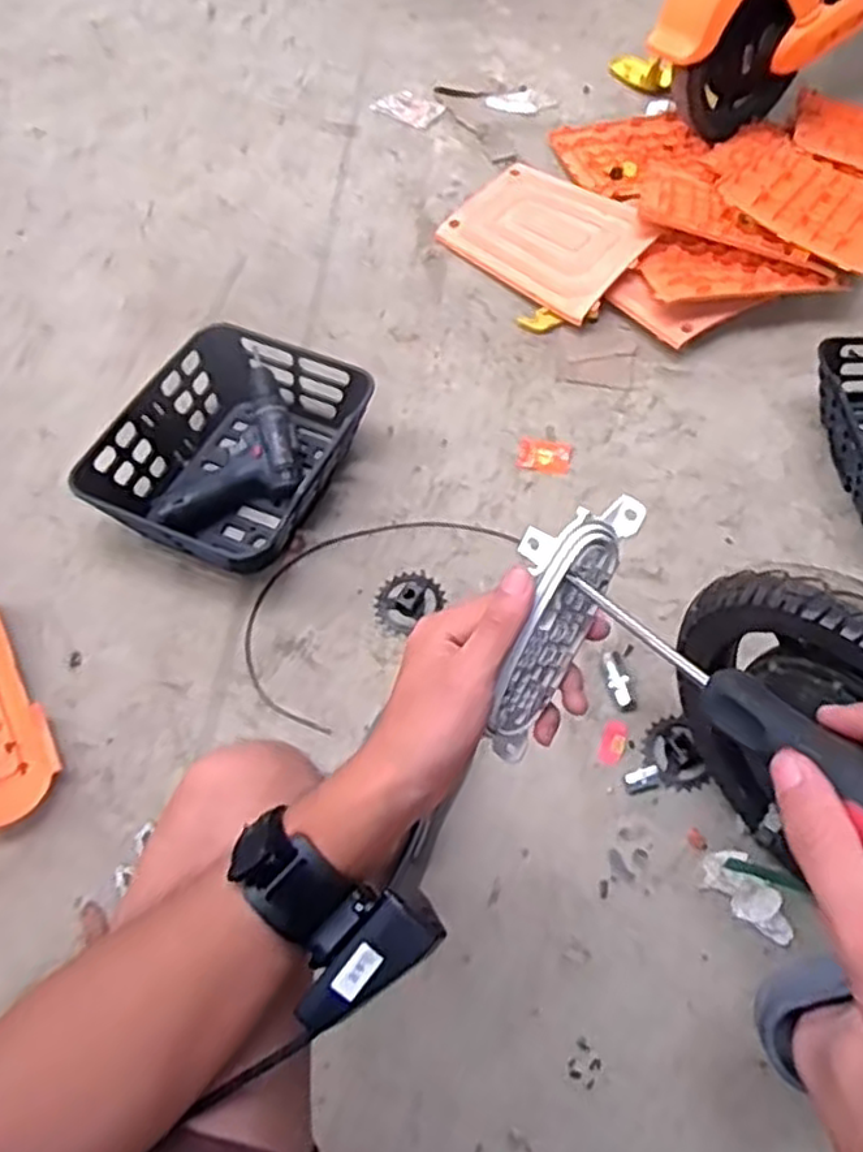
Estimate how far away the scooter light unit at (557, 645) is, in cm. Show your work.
Edge pixels: (627, 496), (498, 756)
Real span ≈ 14.9 cm
Apparent span = √((627 − 498)² + (756 − 496)²) = 290 px
Focal length ≈ 820 px
Distance = focal length × real span / apparent span = 820 × 14.9 / 290 = 42.1 cm
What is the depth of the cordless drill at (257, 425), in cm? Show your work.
Edge pixels: (272, 373), (170, 530)
Real span ≈ 24.9 cm
Apparent span = √((272 − 170)² + (530 − 373)²) = 187 px
Distance = focal length × real span / apparent span = 820 × 24.9 / 187 = 109.2 cm
